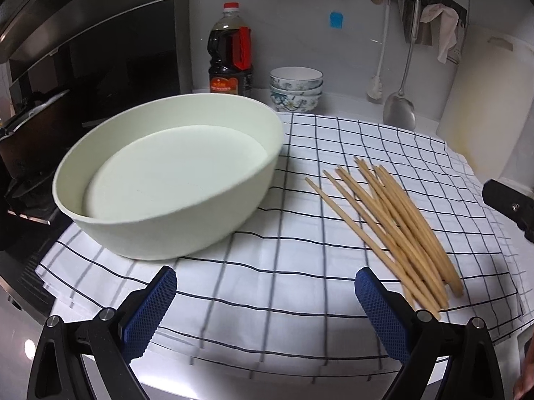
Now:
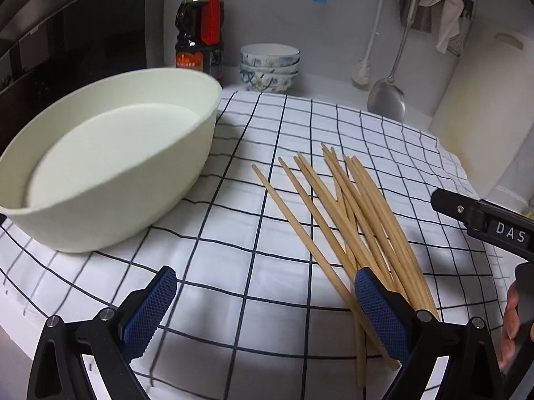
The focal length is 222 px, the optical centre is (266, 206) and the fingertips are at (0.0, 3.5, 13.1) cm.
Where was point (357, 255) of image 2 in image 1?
[398, 242]
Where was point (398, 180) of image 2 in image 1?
[417, 182]
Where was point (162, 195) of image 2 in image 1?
[245, 209]
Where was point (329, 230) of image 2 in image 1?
[375, 224]
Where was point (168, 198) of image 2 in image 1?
[250, 210]
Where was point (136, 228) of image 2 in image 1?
[222, 235]
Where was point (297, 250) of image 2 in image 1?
[354, 241]
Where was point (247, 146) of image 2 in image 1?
[295, 162]
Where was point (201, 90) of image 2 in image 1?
[259, 118]
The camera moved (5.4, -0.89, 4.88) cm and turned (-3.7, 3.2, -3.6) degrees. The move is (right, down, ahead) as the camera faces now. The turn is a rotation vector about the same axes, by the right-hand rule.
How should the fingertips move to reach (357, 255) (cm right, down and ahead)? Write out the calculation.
In image 1: (398, 242)
Lens distortion: too large to triangulate
Estimated depth ≈ 17.3 cm
Right of the camera ≈ 7.7 cm
Down from the camera ≈ 4.2 cm
From the fingertips = (right, down, depth) - fingertips = (7.7, 4.2, 17.3) - (0.0, 3.5, 13.1) = (7.7, 0.7, 4.2) cm
Between the fingers? no
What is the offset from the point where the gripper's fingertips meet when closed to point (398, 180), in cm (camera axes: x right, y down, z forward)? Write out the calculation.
In image 1: (417, 182)
Lens distortion: too large to triangulate
Estimated depth ≈ 27.2 cm
Right of the camera ≈ 18.5 cm
Down from the camera ≈ -3.7 cm
From the fingertips = (right, down, depth) - fingertips = (18.5, -3.7, 27.2) - (0.0, 3.5, 13.1) = (18.5, -7.2, 14.1) cm
Between the fingers? no
